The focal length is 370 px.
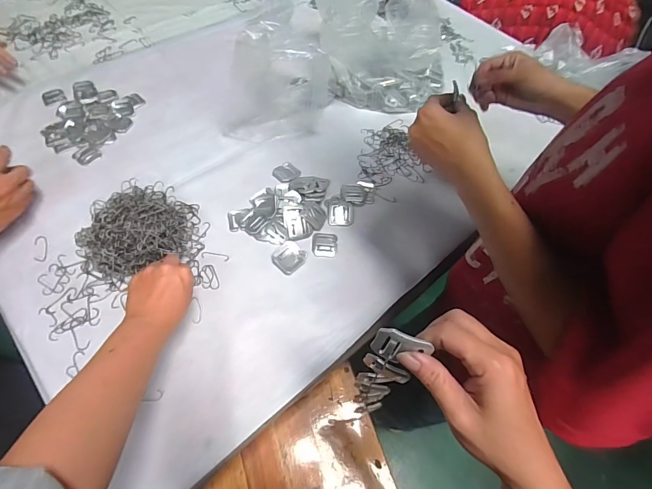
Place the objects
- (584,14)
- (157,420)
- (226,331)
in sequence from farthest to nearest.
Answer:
(584,14)
(226,331)
(157,420)

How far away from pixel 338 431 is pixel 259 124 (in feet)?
1.891

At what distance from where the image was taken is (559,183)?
0.992ft

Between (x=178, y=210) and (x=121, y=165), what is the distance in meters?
0.159

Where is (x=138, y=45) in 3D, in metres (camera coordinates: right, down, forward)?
(-0.432, -0.458, 0.849)

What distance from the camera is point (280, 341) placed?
51.4 centimetres

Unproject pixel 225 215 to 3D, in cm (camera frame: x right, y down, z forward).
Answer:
(-16.6, -4.8, 60.9)

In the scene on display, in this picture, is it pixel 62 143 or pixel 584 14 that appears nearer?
pixel 62 143

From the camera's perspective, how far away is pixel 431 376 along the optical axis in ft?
0.861

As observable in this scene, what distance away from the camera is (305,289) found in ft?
1.811

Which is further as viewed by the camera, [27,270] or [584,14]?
[584,14]

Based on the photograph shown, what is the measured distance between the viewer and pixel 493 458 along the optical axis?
0.772ft

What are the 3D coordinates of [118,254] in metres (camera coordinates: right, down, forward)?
(-0.290, 0.014, 0.516)

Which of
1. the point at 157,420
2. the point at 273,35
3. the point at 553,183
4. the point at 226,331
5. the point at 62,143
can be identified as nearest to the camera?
the point at 553,183

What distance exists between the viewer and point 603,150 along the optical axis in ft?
0.860

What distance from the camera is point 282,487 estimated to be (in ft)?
1.842

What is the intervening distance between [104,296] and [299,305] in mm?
273

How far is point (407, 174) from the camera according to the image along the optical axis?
2.267 feet

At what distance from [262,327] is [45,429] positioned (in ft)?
0.878

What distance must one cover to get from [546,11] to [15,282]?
56.95 inches

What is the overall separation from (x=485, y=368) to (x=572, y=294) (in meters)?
0.113

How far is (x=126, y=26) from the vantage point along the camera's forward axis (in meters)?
0.885

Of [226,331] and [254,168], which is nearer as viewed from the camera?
[226,331]
